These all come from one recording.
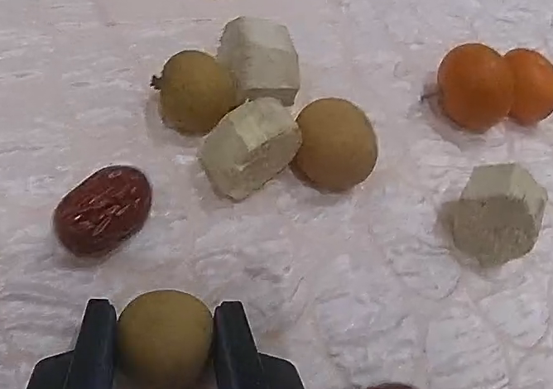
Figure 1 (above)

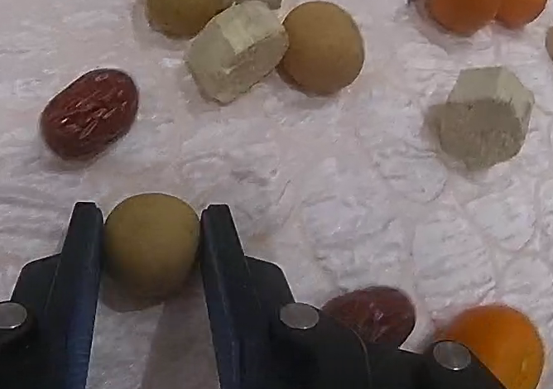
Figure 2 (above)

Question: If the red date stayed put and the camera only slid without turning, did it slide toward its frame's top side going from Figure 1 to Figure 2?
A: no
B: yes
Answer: A

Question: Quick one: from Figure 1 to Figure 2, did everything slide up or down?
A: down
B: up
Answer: B

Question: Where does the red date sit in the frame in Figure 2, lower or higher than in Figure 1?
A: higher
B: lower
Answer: A

